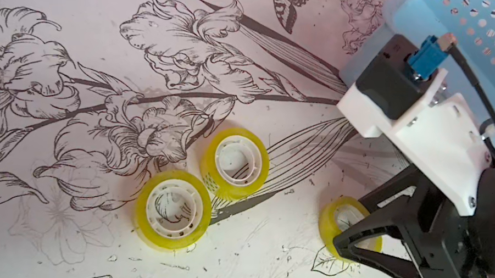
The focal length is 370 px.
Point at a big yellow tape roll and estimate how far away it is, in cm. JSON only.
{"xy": [172, 209], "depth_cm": 25.2}
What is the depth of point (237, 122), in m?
0.295
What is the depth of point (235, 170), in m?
0.280
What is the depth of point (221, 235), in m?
0.260
